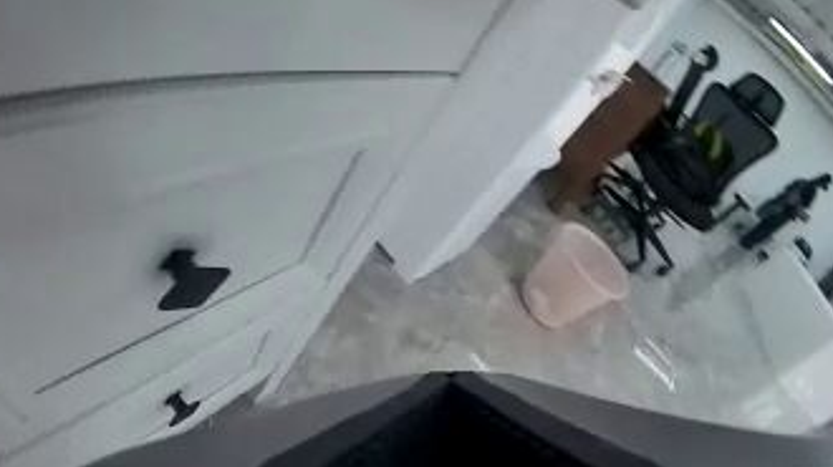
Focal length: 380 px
Input: Let's figure out how wide the pink bin is.
1. 17.0 inches
2. 4.5 inches
3. 8.7 inches
4. 2.3 inches
Output: 3. 8.7 inches
